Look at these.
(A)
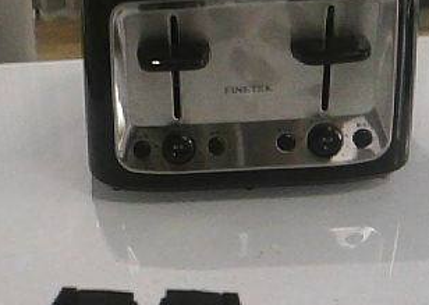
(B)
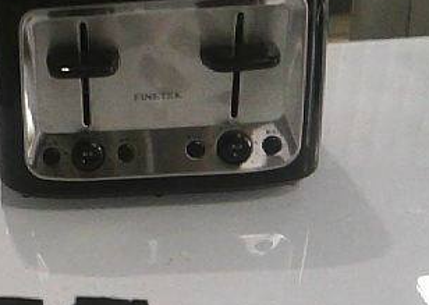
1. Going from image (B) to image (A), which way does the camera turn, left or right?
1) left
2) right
1)
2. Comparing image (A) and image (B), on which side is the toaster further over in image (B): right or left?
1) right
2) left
2)
